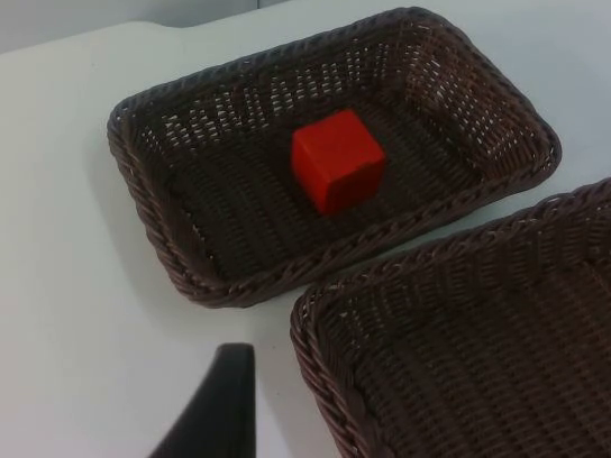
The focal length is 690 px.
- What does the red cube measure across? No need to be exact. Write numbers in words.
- Six centimetres
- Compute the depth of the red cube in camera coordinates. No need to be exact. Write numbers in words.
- Forty-eight centimetres
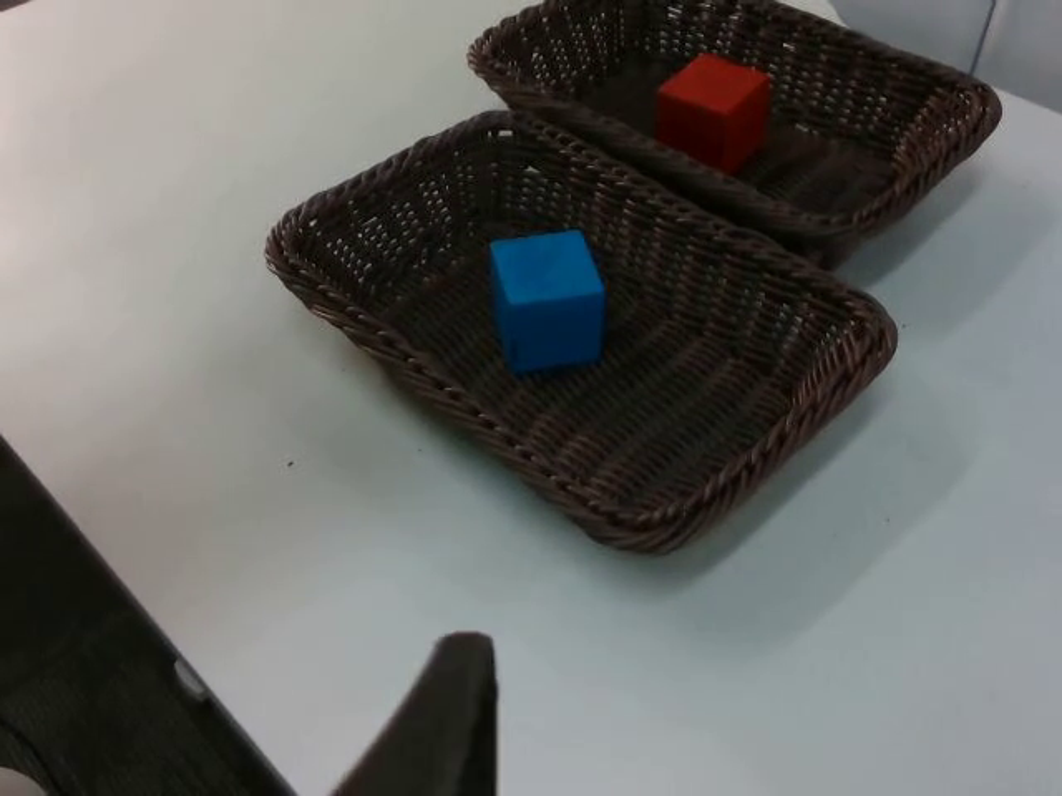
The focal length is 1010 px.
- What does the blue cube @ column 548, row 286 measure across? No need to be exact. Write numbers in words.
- Five centimetres
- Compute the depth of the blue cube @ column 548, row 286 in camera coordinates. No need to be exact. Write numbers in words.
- Fifty centimetres
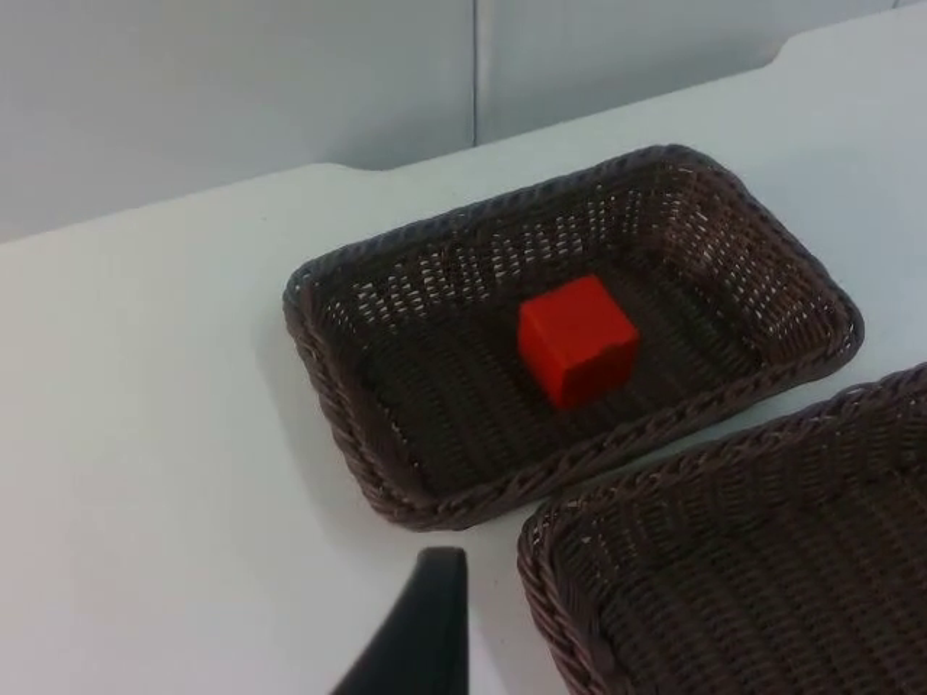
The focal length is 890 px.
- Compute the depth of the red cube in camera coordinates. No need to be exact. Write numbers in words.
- Forty-nine centimetres
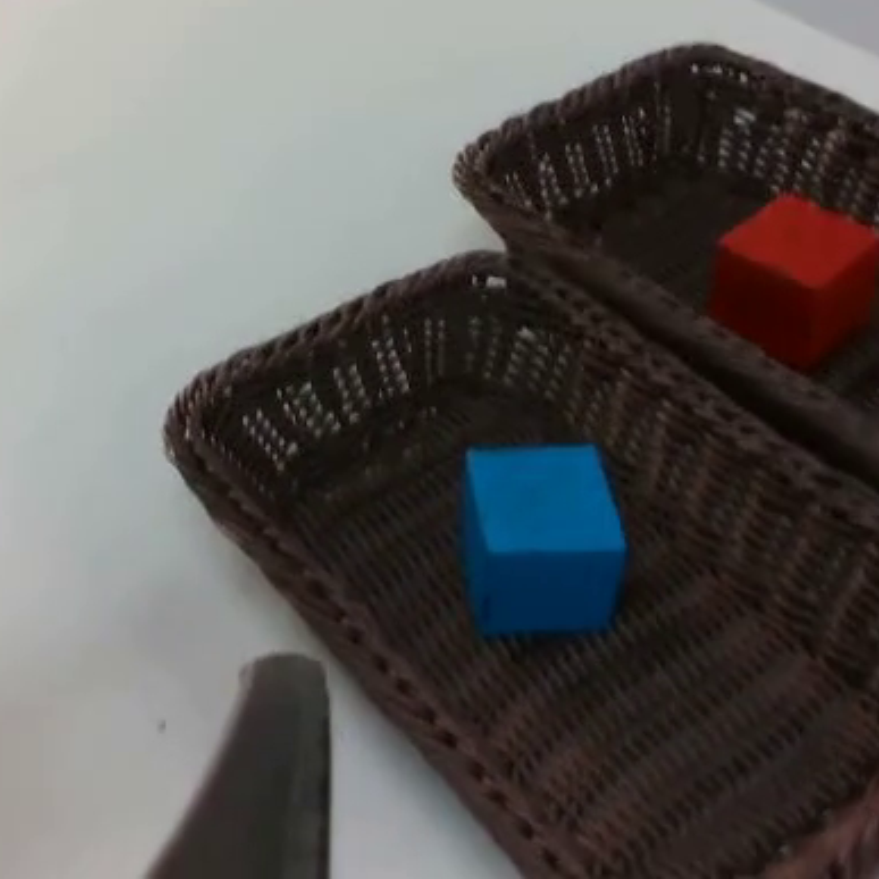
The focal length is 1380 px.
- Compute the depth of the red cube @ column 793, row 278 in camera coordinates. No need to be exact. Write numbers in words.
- Fifty-eight centimetres
